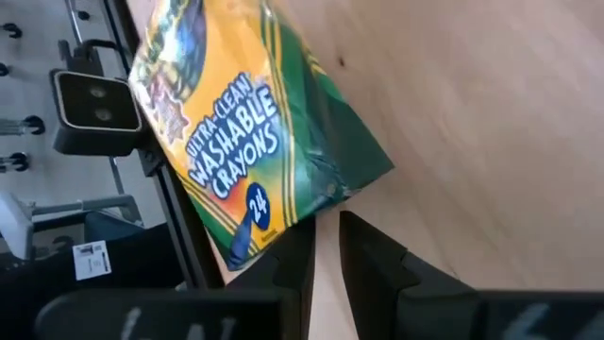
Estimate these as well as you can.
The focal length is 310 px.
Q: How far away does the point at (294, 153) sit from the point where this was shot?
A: around 84 mm
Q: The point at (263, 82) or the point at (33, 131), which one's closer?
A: the point at (263, 82)
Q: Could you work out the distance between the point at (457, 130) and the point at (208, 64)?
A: around 87 mm
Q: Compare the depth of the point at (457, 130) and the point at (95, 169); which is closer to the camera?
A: the point at (457, 130)
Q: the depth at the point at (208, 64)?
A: around 97 mm
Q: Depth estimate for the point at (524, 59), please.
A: around 96 mm
